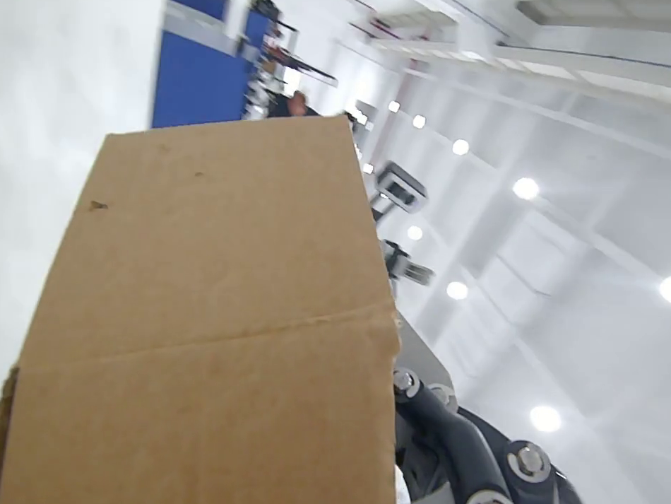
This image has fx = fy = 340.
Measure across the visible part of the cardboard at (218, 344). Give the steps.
Actual size ≈ 7.2 cm
Edges: (20, 361), (395, 330)
Size in the image = √((395 − 20)² + (361 − 330)²) = 376 px
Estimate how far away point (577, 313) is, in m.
5.095
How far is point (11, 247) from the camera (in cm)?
25.9
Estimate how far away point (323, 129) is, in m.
0.106
